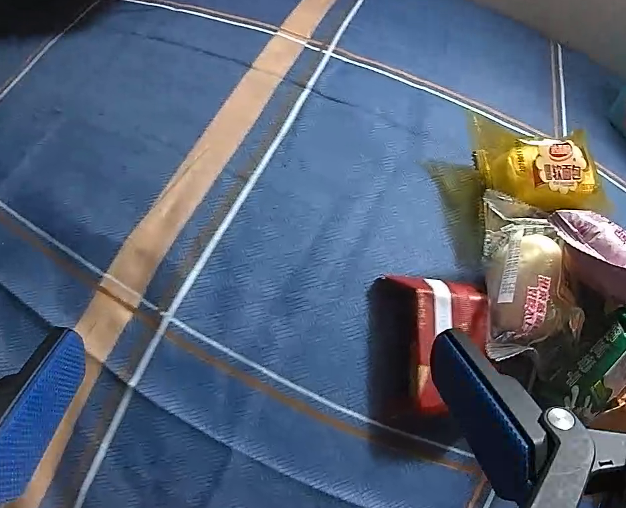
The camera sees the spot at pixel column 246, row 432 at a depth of 18.3 centimeters.
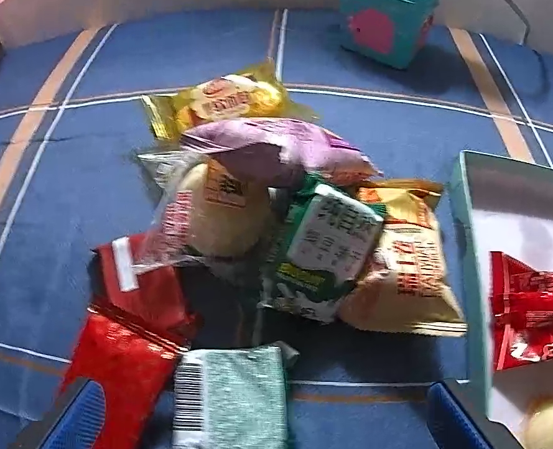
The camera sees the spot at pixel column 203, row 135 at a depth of 18.8 centimeters.
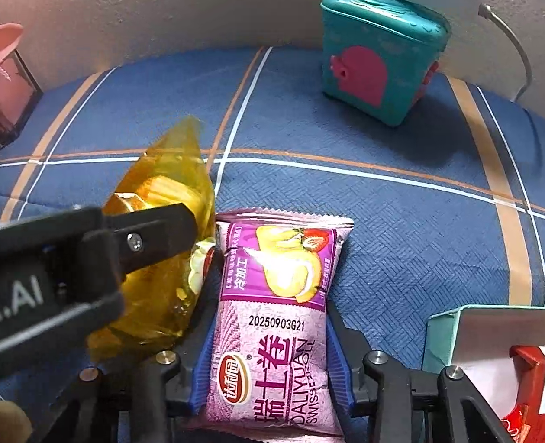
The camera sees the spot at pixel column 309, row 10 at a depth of 19.2 centimeters.
